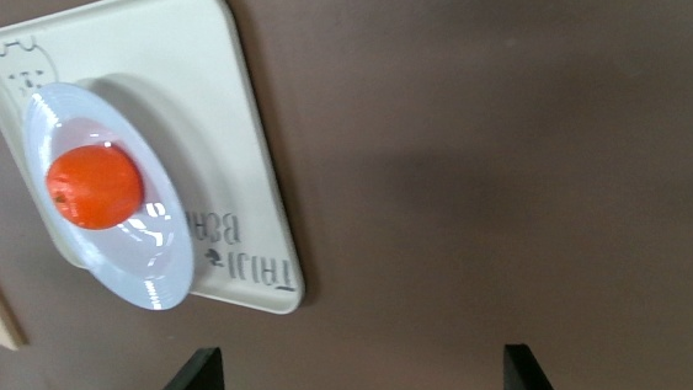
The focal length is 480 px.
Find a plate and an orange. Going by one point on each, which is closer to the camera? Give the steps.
Plate: pixel (140, 257), depth ≈ 46.3 cm
Orange: pixel (94, 182), depth ≈ 39.9 cm
Comparison: 39.9 < 46.3
Closer: orange
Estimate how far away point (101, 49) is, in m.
0.395
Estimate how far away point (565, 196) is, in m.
0.255
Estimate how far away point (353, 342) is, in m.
0.388
